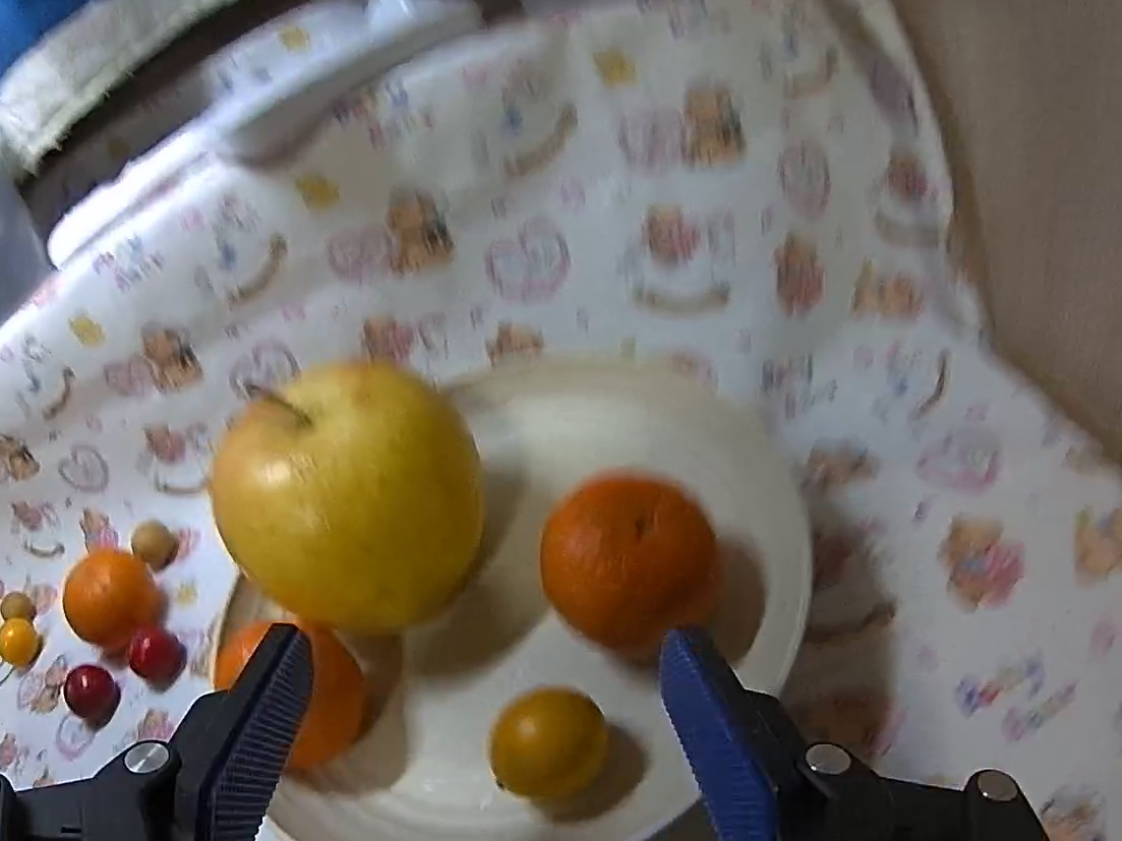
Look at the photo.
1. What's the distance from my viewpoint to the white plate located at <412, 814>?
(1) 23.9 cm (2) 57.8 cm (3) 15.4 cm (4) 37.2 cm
3
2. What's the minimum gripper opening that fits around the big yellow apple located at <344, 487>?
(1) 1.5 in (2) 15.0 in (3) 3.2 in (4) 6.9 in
3
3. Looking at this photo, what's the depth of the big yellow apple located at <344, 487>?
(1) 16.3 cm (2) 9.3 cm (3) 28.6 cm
1
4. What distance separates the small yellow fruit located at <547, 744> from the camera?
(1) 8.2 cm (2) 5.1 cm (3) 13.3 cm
3
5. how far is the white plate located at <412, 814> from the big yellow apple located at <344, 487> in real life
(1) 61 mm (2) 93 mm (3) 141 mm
2
